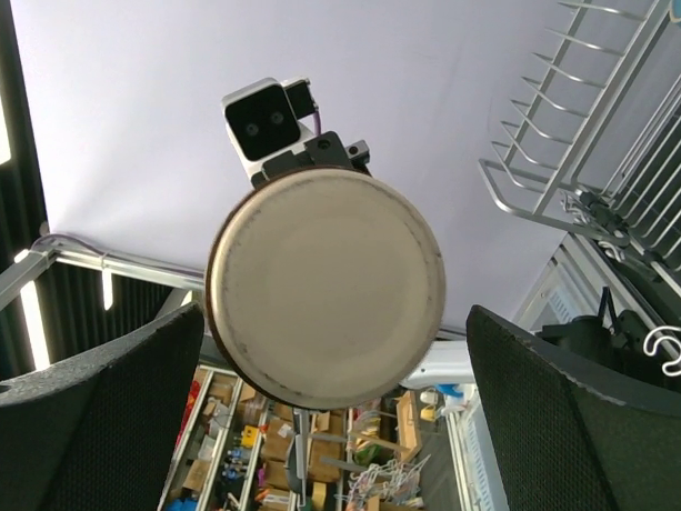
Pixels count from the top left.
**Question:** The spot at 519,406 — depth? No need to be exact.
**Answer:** 4 inches

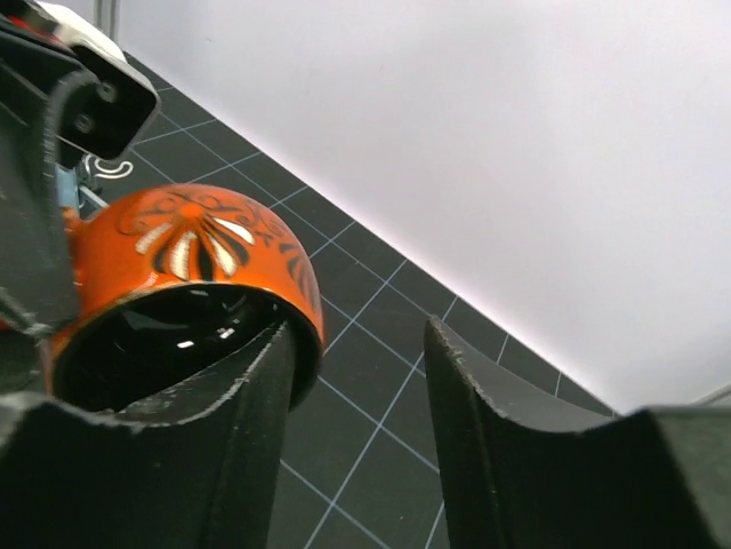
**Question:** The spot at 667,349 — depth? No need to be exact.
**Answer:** 26 inches

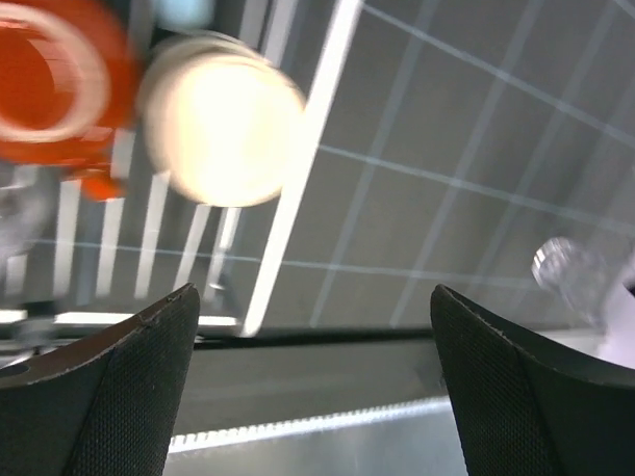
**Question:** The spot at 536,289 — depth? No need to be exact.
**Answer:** 23 inches

